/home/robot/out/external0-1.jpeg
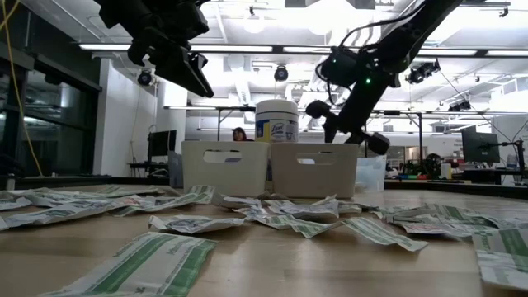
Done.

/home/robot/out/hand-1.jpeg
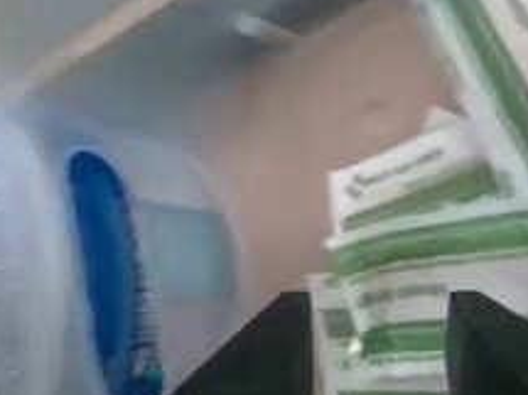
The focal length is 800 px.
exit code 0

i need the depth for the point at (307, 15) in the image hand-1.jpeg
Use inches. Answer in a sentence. The point at (307, 15) in the image hand-1.jpeg sits 8.1 in from the camera.
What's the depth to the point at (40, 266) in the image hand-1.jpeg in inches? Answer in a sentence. The point at (40, 266) in the image hand-1.jpeg lies at roughly 6.1 in from the camera.
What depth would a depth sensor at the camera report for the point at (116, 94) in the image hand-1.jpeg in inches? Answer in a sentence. Looking through the camera, the point at (116, 94) in the image hand-1.jpeg is about 7.6 in away.
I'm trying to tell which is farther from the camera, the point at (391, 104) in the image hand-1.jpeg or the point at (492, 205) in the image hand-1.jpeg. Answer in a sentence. Ranking the point at (391, 104) in the image hand-1.jpeg and the point at (492, 205) in the image hand-1.jpeg by depth, the farther comes out as the point at (391, 104) in the image hand-1.jpeg.
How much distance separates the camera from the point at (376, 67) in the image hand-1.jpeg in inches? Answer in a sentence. The distance between the lens and the point at (376, 67) in the image hand-1.jpeg is 7.7 in.
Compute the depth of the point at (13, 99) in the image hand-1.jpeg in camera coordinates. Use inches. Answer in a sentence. The range from the camera to the point at (13, 99) in the image hand-1.jpeg is 6.5 in.
